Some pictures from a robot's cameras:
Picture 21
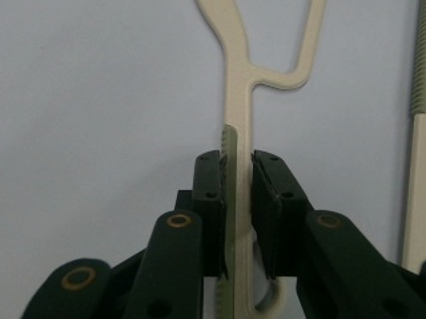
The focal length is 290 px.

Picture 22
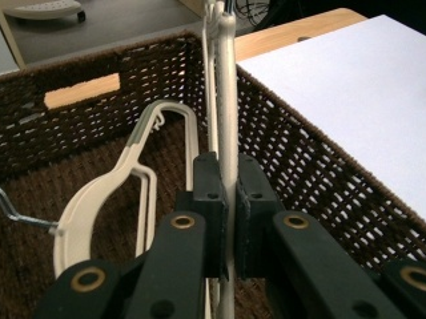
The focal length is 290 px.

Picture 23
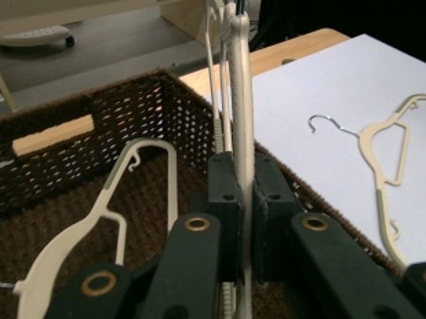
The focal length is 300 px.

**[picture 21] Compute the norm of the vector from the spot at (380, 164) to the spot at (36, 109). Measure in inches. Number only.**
5.5

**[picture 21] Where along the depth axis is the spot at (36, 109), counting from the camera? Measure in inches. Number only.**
4.6

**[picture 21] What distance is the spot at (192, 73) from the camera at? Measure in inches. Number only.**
4.8

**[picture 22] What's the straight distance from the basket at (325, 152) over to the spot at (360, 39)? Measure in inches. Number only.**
20.5

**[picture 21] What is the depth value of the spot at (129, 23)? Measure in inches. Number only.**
5.0

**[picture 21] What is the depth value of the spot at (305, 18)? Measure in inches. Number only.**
5.1

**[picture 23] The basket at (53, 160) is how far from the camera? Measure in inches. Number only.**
12.6

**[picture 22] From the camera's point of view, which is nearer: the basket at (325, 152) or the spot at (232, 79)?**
spot at (232, 79)

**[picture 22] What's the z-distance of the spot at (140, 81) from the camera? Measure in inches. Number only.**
13.0

